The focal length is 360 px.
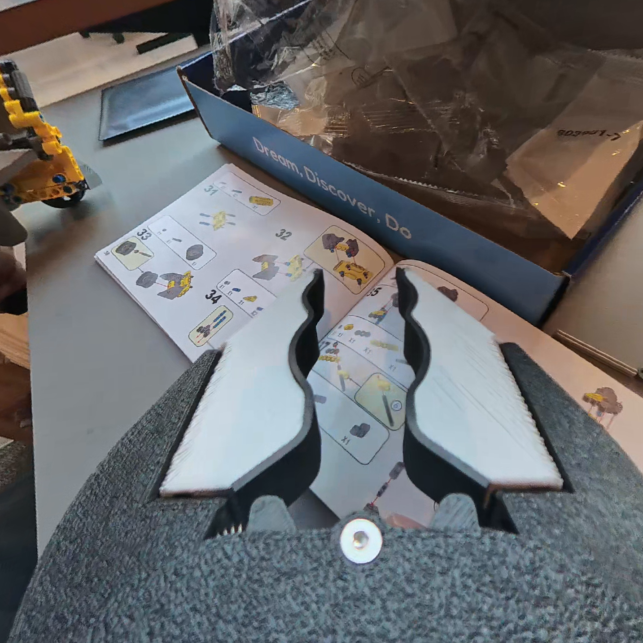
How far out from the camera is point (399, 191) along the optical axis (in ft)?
0.630

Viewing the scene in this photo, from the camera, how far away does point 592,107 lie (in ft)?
0.556

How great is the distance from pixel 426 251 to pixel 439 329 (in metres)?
0.116

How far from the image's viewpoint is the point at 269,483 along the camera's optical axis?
0.069 meters

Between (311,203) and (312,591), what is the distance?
0.259m

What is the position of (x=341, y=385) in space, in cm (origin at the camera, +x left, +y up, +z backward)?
(-1.2, -3.0, -17.7)

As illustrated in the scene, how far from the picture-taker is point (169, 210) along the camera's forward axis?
0.988 feet

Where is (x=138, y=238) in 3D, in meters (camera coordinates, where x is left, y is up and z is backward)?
(0.134, 0.064, -0.289)

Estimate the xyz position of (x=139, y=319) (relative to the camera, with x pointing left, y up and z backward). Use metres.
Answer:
(0.116, 0.003, -0.254)

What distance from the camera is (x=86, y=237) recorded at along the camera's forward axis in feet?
1.013

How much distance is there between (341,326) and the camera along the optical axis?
0.207 m

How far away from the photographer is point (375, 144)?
8.60 inches

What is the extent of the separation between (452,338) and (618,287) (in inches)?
6.50

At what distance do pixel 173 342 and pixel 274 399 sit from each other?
0.175 metres

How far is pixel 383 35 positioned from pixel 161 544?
275mm

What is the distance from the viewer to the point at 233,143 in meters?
0.313

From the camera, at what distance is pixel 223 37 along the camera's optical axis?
0.259 m

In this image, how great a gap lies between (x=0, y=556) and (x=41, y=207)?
28.8 cm
